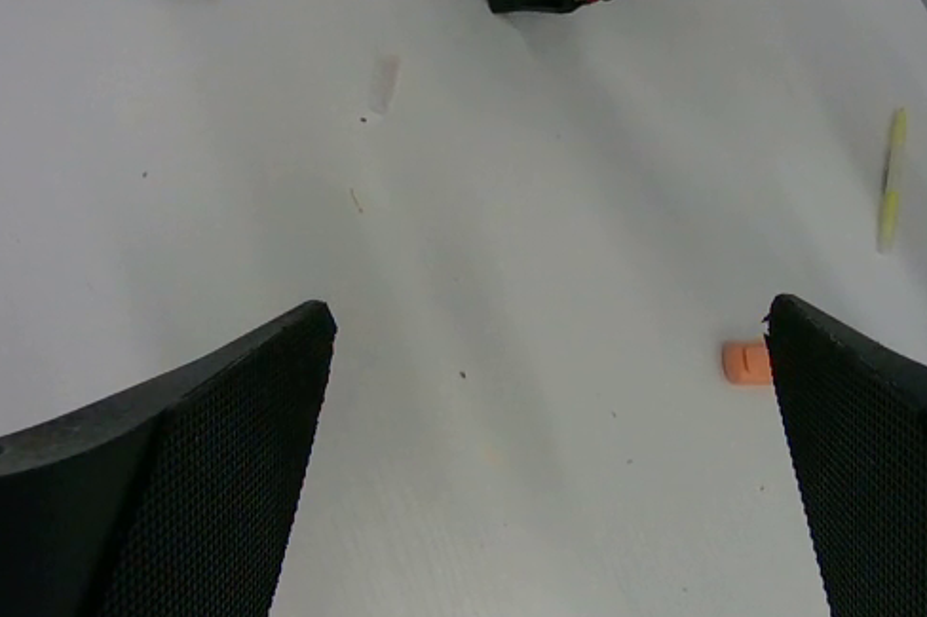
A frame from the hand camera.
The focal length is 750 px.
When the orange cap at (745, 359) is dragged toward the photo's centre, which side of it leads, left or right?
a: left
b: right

a: left

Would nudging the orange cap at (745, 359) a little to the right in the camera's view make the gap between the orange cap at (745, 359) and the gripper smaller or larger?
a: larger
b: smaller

a: larger

